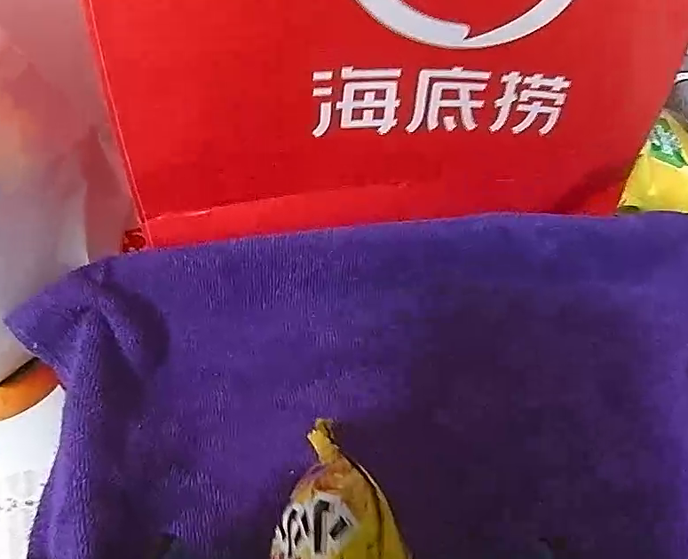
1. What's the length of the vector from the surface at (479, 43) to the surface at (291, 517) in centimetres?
Approximately 15.7 cm
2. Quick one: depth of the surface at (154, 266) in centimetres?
Approximately 19.8 cm
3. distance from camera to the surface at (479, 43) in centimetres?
Approximately 16.9 cm
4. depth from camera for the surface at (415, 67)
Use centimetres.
Approximately 17.4 cm
